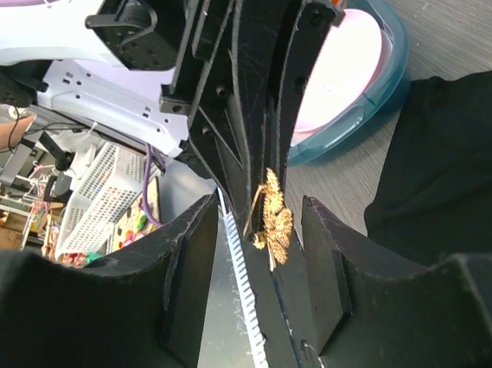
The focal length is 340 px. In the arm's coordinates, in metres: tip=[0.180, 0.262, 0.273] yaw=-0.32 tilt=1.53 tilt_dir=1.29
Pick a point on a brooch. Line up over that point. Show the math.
Brooch: pixel (276, 220)
Spot straight below the gripper: (277, 211)
Error right in the image ≈ -0.002 m
Error up in the image ≈ -0.003 m
Image right, in the arm's axes = (cos(yaw), sin(yaw)) = (cos(-0.32), sin(-0.32)) = (0.949, -0.315)
Image up, in the arm's axes = (-sin(yaw), cos(yaw)) = (0.315, 0.949)
Move = error right · image right + error up · image up = -0.002 · (0.949, -0.315) + (-0.003) · (0.315, 0.949) = (-0.003, -0.002) m
Target = tip + move = (0.180, 0.262) + (-0.003, -0.002) = (0.177, 0.260) m
Length of the move = √((-0.003)² + (-0.002)²) = 0.004 m
Lined up before moving (within 0.02 m)? 0.004 < 0.02, so yes
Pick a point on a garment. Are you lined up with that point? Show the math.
Garment: pixel (470, 161)
Spot straight below the gripper: (277, 211)
Error right in the image ≈ 0.058 m
Error up in the image ≈ 0.124 m
Image right, in the arm's axes = (cos(yaw), sin(yaw)) = (cos(-0.32), sin(-0.32)) = (0.949, -0.315)
Image up, in the arm's axes = (-sin(yaw), cos(yaw)) = (0.315, 0.949)
Move = error right · image right + error up · image up = 0.058 · (0.949, -0.315) + 0.124 · (0.315, 0.949) = (0.094, 0.099) m
Target = tip + move = (0.180, 0.262) + (0.094, 0.099) = (0.274, 0.361) m
Length of the move = √(0.094² + 0.099²) = 0.137 m
Lined up (within 0.02 m)? 0.137 ≥ 0.02, so no
